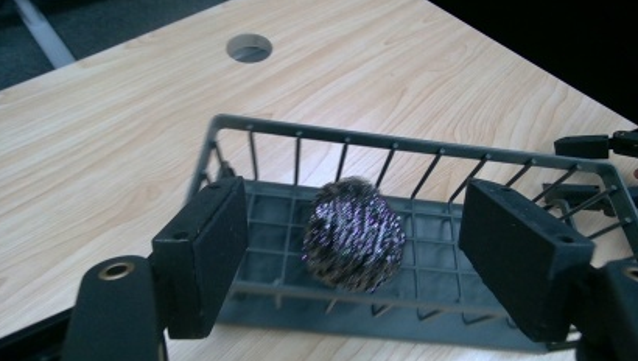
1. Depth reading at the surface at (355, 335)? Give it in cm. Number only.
22.0
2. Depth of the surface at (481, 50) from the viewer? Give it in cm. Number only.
40.6
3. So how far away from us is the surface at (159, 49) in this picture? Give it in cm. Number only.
35.6
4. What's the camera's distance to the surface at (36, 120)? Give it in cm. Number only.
29.5
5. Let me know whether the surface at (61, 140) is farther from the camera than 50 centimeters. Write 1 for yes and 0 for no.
0
